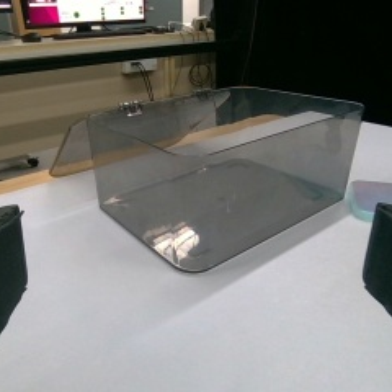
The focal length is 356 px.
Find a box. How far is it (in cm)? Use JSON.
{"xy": [234, 164], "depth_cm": 25.0}
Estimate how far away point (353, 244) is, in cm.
30.1
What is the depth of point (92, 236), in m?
0.332
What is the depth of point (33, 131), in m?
1.460
